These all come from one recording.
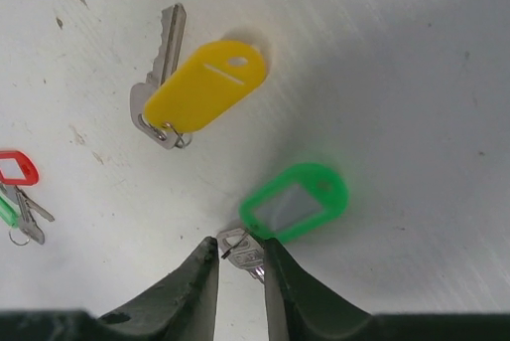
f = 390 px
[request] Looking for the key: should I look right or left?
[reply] left
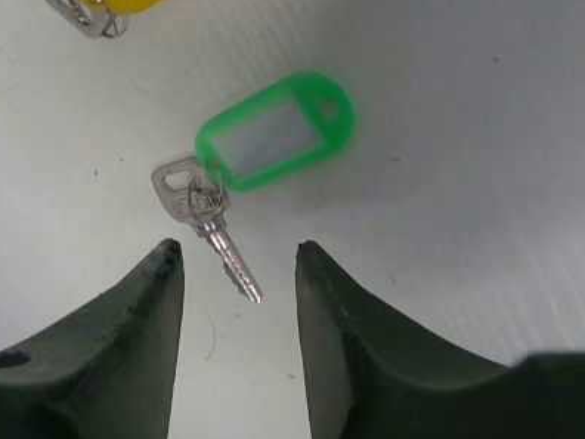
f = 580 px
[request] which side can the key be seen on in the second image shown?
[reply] left
